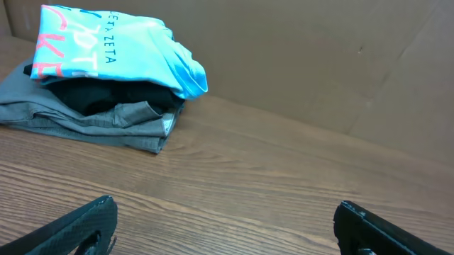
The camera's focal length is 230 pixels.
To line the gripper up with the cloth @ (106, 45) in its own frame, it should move 0.181 m to the left and 0.032 m up.
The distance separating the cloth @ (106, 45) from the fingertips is 0.345 m.
